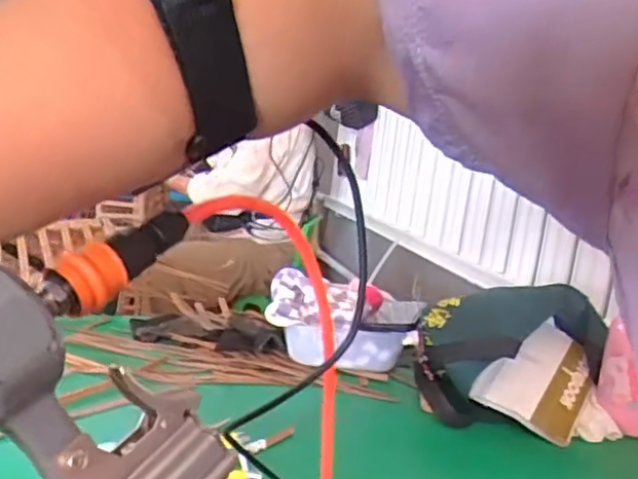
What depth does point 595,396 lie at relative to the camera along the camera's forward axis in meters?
0.789

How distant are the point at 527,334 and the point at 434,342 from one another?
120 millimetres

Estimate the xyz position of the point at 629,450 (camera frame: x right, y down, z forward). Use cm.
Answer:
(36.9, 25.1, 73.7)

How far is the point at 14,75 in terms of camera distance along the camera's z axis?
0.193 meters

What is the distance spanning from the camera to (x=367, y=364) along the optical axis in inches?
35.07

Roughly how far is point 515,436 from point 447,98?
0.626m

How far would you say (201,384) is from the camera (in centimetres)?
83.7

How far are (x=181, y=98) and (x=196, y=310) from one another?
0.957 metres

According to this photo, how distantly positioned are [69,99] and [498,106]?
14.4 centimetres

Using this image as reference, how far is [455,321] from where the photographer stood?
82.7 centimetres

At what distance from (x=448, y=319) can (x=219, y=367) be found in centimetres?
32.9

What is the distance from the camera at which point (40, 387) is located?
0.220 m

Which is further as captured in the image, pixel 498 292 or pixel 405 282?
pixel 405 282

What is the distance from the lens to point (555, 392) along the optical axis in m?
0.803

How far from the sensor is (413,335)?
854 mm

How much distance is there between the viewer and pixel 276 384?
2.771ft

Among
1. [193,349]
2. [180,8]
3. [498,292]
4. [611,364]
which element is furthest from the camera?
[193,349]

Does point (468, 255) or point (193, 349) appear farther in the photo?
point (468, 255)

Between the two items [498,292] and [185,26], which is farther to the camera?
[498,292]

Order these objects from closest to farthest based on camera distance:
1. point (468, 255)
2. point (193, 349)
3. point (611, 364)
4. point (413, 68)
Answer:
point (413, 68), point (611, 364), point (193, 349), point (468, 255)

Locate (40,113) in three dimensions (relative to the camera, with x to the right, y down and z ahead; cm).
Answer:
(-8.9, -4.0, 19.9)

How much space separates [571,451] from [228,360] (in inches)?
18.46

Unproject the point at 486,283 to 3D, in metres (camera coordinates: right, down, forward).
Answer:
(0.342, 0.089, 1.268)
